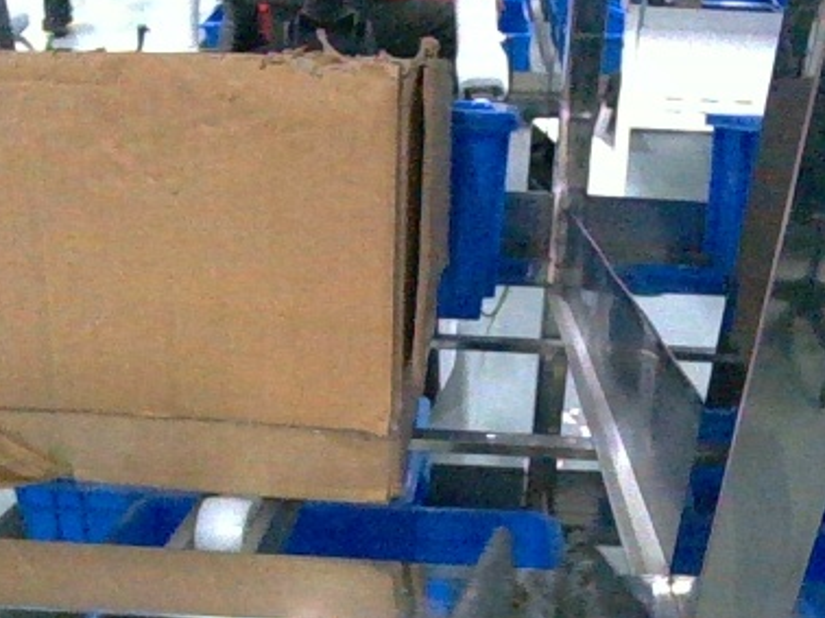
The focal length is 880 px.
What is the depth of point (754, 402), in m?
0.277
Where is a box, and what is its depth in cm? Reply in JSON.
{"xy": [134, 269], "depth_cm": 37.2}
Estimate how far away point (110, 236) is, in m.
0.369
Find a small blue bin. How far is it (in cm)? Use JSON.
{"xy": [483, 123], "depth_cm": 72.2}
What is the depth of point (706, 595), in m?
0.321
